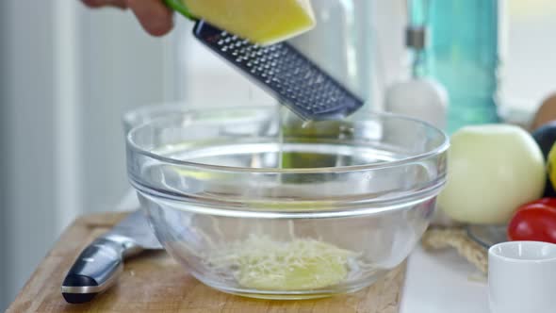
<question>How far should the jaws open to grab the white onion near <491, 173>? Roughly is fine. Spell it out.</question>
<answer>Eighty-seven millimetres.</answer>
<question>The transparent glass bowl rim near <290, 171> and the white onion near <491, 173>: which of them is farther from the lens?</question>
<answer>The white onion.</answer>
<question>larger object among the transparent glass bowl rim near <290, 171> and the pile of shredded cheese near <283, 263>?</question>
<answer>The transparent glass bowl rim.</answer>
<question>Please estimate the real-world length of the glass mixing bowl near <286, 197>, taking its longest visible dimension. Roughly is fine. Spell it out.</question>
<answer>Two hundred four millimetres.</answer>
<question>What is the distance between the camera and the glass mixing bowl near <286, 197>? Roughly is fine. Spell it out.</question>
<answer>Eight hundred thirty-five millimetres.</answer>
